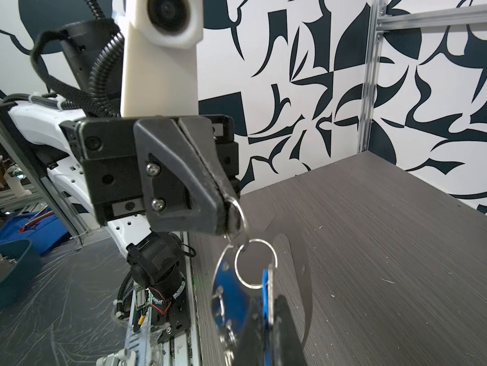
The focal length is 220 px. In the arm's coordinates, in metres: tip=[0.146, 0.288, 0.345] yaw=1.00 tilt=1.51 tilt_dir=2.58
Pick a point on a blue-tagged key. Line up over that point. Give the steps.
Blue-tagged key: pixel (267, 289)
Spot straight below the gripper: (265, 306)
Gap right in the image ≈ 0.003 m
Gap up in the image ≈ 0.002 m
Image right, in the arm's axes = (cos(yaw), sin(yaw)) = (cos(1.00), sin(1.00)) = (0.540, 0.841)
Image up, in the arm's axes = (-sin(yaw), cos(yaw)) = (-0.841, 0.540)
Move = gap right × image right + gap up × image up = 0.003 × (0.540, 0.841) + 0.002 × (-0.841, 0.540) = (0.000, 0.004) m
Goal = tip + move = (0.146, 0.288) + (0.000, 0.004) = (0.146, 0.292) m
Distance to move = √(0.000² + 0.004²) = 0.004 m
Already lined up (within 0.02 m)? 0.004 < 0.02, so yes
